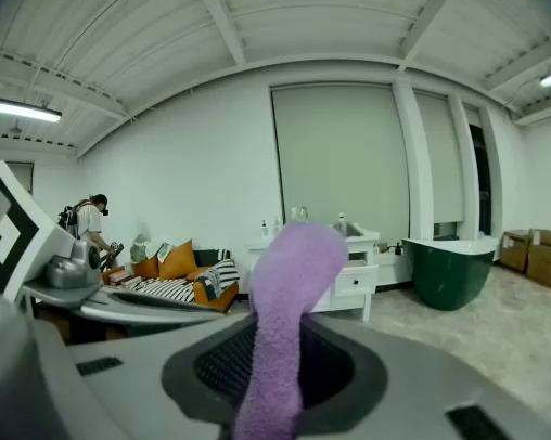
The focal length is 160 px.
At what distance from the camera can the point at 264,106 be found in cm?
161.5

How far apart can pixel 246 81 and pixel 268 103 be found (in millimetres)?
450

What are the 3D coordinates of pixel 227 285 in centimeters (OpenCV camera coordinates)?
(-44.8, 60.1, 140.8)

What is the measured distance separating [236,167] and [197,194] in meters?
0.547

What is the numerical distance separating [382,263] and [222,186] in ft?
6.339

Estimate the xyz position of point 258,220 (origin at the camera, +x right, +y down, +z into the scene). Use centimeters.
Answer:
(-17.4, 0.5, 168.6)

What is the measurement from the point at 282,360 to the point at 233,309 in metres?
1.819

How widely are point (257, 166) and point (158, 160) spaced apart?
135.9cm

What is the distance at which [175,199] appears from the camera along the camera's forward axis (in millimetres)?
1817

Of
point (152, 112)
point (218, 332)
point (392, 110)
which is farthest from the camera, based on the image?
point (152, 112)

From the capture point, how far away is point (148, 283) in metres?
1.486

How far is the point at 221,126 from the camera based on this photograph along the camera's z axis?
168.4cm

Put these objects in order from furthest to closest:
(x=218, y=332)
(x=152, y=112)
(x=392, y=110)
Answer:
(x=152, y=112), (x=392, y=110), (x=218, y=332)

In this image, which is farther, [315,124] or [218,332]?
[315,124]

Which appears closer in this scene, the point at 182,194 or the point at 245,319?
the point at 245,319

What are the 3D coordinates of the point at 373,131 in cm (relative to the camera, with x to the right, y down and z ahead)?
(113.4, -105.1, 163.0)

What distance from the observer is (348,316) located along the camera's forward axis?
4.196 ft

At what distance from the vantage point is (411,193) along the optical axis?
1612mm

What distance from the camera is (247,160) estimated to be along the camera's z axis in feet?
5.446

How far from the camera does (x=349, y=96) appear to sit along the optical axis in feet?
5.321

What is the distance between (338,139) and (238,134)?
1112 mm

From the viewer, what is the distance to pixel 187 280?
1.524 m

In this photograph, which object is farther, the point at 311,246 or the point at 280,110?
the point at 280,110
